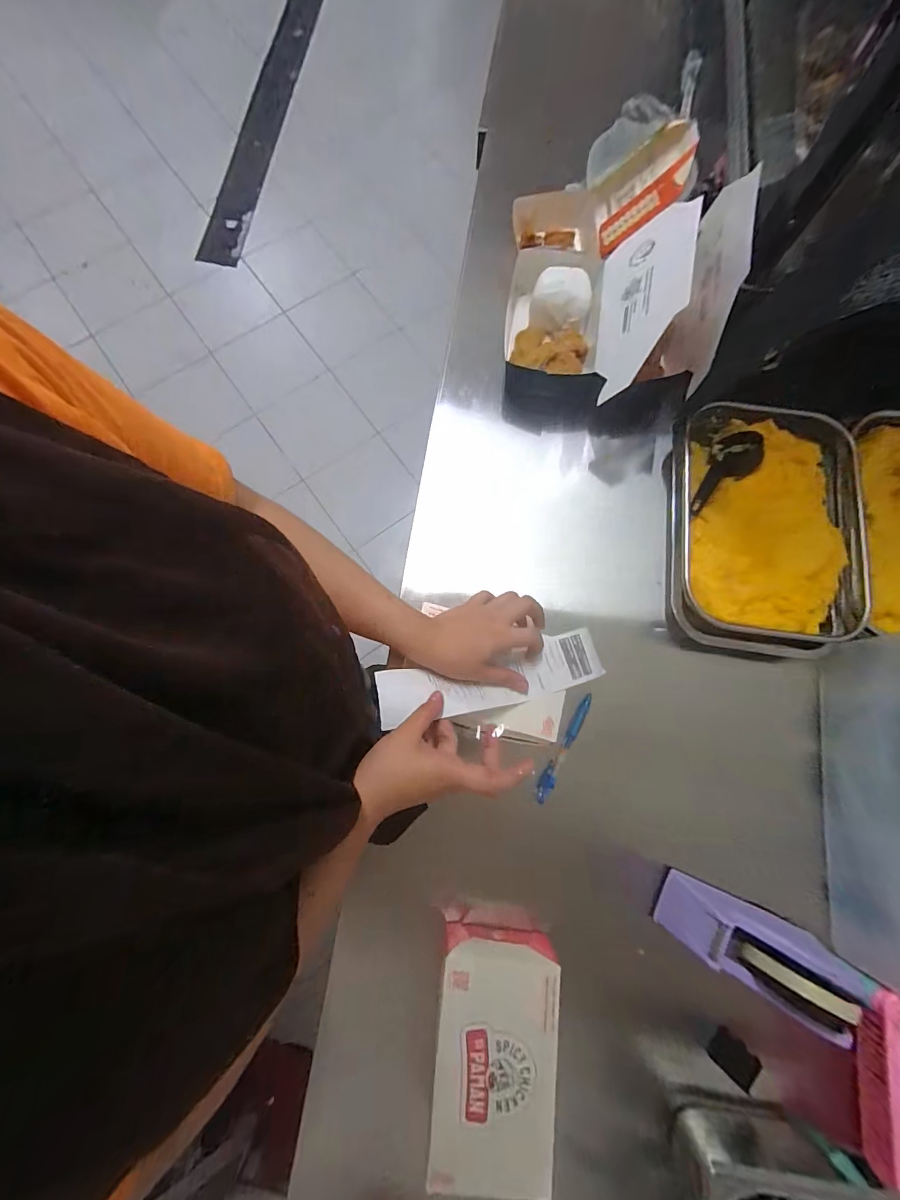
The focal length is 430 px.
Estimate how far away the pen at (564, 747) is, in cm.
50.0
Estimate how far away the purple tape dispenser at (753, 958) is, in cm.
41.7
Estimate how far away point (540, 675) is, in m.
0.437
